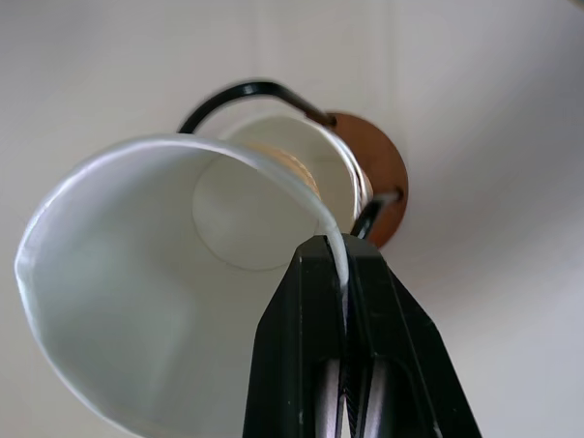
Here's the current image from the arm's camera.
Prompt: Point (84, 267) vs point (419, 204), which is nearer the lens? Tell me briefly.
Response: Point (84, 267).

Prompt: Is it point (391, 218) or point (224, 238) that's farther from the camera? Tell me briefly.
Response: The more distant is point (391, 218).

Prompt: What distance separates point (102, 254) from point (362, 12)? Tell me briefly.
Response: Approximately 8.5 inches.

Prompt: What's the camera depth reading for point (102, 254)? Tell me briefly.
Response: The depth is 4.1 inches.

